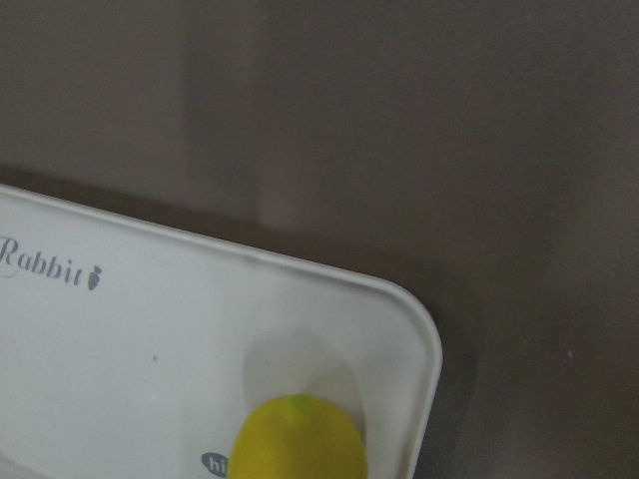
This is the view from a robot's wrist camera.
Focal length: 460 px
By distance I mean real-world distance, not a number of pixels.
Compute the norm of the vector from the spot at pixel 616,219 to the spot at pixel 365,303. 109 mm
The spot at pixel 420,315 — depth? 202 mm
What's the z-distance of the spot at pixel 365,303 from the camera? 217 mm
